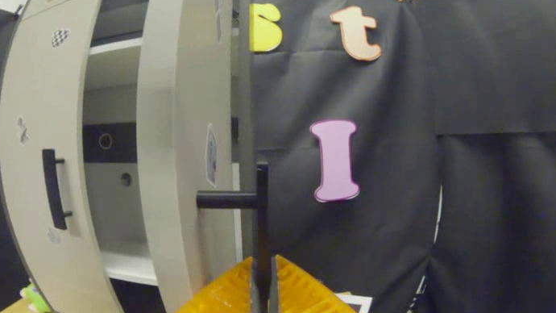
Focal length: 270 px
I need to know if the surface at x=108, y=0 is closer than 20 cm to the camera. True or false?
false
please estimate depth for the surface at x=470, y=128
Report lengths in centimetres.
73.0 cm
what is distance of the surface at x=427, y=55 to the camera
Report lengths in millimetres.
885 mm
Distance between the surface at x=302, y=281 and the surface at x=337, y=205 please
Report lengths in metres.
0.858 m
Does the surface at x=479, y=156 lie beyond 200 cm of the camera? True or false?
false
